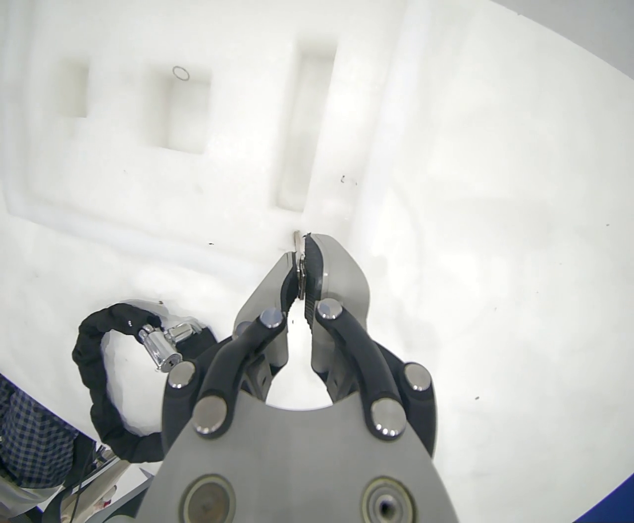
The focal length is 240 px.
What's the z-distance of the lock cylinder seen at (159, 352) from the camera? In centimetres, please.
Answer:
about 19.3 centimetres
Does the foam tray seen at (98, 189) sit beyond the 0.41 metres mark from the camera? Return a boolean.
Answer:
false
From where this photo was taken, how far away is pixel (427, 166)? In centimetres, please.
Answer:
about 16.5 centimetres
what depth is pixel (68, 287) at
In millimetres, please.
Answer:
about 248 millimetres
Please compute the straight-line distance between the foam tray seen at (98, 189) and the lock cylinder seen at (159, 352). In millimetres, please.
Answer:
about 141 millimetres
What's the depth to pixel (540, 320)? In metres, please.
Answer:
about 0.179 metres
